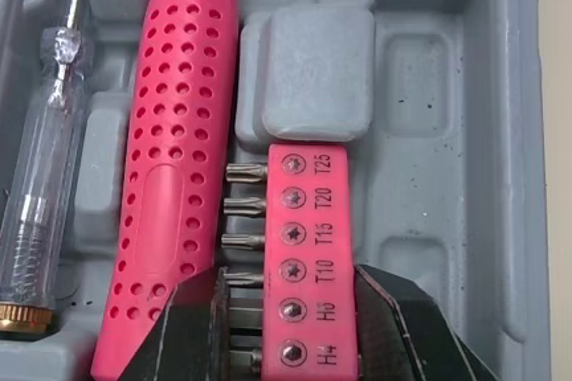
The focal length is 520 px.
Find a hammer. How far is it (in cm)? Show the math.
Location: (175, 154)
Edge pixels: (126, 157), (224, 172)
Size in pixels = sqrt((224 - 126)^2 + (172 - 157)^2) = 99 px
Physical size ≈ 2.0 cm
Distance from the camera = focal length * physical size / size in pixels = 520 * 2.0 / 99 = 10.5 cm
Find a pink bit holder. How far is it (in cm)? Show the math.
Location: (305, 259)
Edge pixels: (264, 269), (352, 269)
Size in pixels = 352 - 264 = 88 px
Physical size ≈ 1.6 cm
Distance from the camera = focal length * physical size / size in pixels = 520 * 1.6 / 88 = 9.5 cm
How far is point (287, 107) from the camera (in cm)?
10.3
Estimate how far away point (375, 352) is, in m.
0.082
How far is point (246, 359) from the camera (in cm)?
9.3
